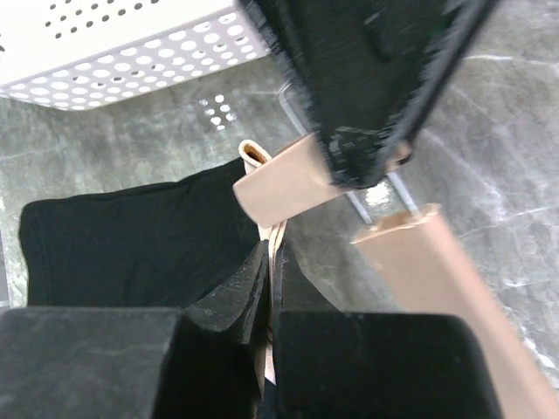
Q1. Which has more distance from the camera: the surface at 137,96 or the surface at 169,341? Answer in a sentence.
A1. The farther one is the surface at 137,96.

Q2. Which is closer to the camera if you compare the surface at 417,297 and the surface at 45,30? Answer in a sentence.
A2. Pretty sure it's the surface at 417,297.

Q3. Need to know the nearer one: the surface at 31,168 or the surface at 483,130. Tell me briefly.
A3. The surface at 483,130, it seems.

Q4. Where along the depth axis is the surface at 164,92, counting from the camera, in m? Answer in a sentence.
A4. It's about 0.219 m away.

Q5. The surface at 45,30 from the surface at 483,130, distance, in m? Tell me briefly.
A5. Somewhere around 0.285 m.

